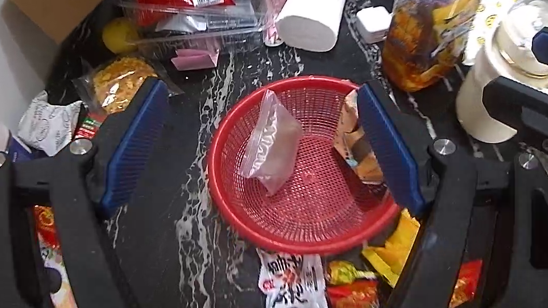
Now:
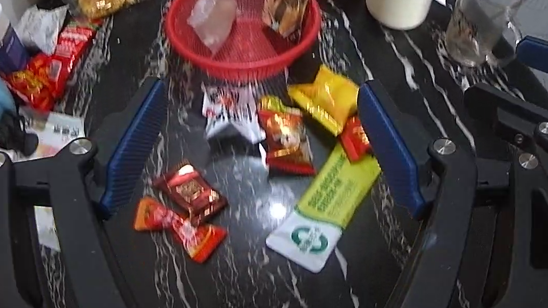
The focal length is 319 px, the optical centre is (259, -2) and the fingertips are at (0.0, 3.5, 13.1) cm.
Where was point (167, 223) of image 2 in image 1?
out of view
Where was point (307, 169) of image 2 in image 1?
out of view
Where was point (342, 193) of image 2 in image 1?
out of view
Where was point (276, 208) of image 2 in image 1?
out of view
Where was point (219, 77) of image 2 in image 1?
[281, 252]
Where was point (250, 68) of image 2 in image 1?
[320, 249]
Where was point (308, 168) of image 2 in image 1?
out of view
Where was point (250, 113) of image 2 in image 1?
[316, 280]
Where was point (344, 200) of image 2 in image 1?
out of view
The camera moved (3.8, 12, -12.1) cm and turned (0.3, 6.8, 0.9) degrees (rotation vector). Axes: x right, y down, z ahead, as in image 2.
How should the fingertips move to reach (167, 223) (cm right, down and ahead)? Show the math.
In image 1: out of view, so can't triangulate
Estimated depth ≈ 21.2 cm
Right of the camera ≈ -7.7 cm
Down from the camera ≈ 19.0 cm
From the fingertips = (right, down, depth) − fingertips = (-7.7, 19.0, 21.2) − (0.0, 3.5, 13.1) = (-7.7, 15.5, 8.1) cm
Between the fingers? no
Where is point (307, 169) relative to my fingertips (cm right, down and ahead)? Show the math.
In image 1: out of view, so can't triangulate
Estimated depth ≈ 26.3 cm
Right of the camera ≈ 4.5 cm
Down from the camera ≈ 15.9 cm
From the fingertips = (right, down, depth) − fingertips = (4.5, 15.9, 26.3) − (0.0, 3.5, 13.1) = (4.5, 12.4, 13.2) cm
Between the fingers? no
